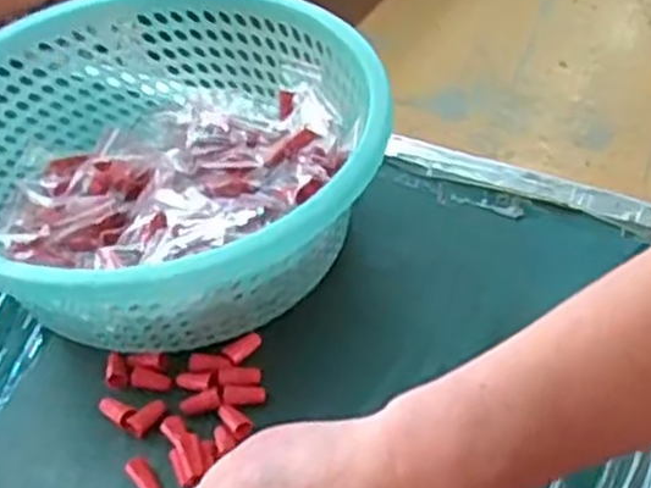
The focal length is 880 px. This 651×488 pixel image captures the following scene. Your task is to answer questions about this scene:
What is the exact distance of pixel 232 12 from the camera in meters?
0.614

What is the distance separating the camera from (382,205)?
596 mm

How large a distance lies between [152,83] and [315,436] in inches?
14.49

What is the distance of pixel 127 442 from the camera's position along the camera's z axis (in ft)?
1.610

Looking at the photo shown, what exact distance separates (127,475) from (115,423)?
0.039 metres

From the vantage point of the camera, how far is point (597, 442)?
32.0 cm

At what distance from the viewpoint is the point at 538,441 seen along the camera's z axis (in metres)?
0.318

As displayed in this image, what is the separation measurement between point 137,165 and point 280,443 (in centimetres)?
25.6

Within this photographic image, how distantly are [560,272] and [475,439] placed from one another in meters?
0.231

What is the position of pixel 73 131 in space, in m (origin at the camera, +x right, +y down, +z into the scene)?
(-0.174, -0.078, 0.641)

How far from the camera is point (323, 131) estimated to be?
53.9 cm

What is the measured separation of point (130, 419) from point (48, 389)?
6.8 centimetres

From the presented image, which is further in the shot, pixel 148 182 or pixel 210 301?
pixel 148 182

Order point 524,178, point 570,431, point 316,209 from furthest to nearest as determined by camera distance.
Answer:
point 524,178 > point 316,209 > point 570,431

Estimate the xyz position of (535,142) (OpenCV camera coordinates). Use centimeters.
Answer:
(44.7, -21.7, 184.6)

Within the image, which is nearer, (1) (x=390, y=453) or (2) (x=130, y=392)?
(1) (x=390, y=453)

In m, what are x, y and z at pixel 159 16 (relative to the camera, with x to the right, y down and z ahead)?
(-0.112, -0.154, 0.626)

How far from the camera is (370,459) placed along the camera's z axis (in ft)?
1.093

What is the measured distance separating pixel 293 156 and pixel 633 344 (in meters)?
0.277

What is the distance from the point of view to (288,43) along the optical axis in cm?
60.6

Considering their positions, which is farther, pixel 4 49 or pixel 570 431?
pixel 4 49

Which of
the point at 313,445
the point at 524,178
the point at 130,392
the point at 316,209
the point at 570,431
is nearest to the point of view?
the point at 570,431

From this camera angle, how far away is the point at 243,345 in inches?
20.47
